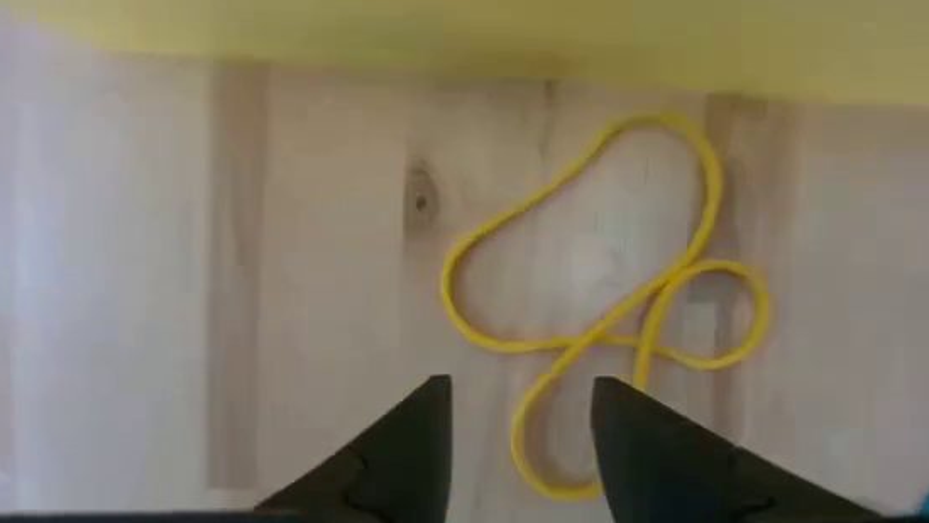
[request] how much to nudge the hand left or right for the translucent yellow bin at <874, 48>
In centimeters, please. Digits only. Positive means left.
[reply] -7.8
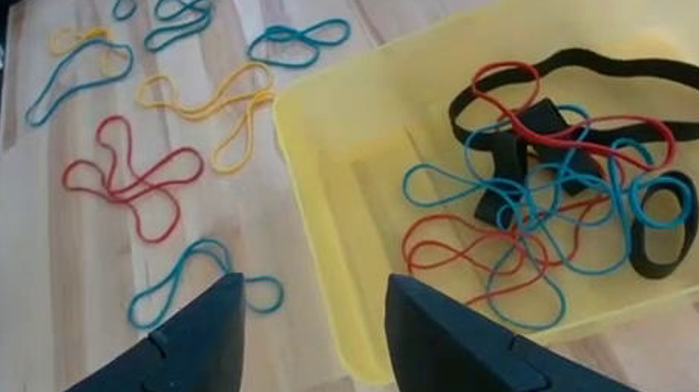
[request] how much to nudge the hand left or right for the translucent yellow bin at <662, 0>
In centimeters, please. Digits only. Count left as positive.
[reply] -22.2
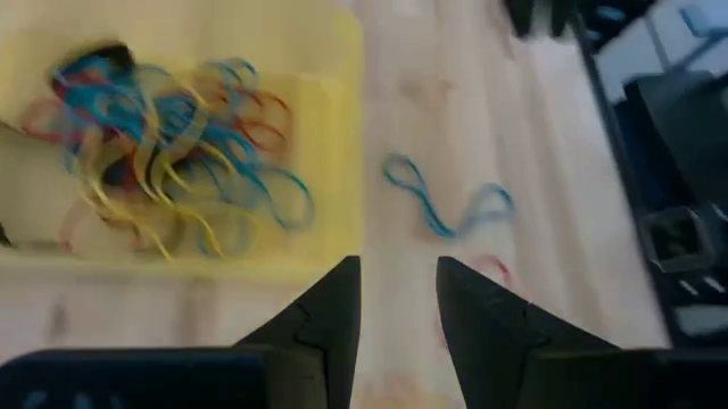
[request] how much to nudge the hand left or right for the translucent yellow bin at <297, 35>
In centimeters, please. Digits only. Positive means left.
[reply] +7.2
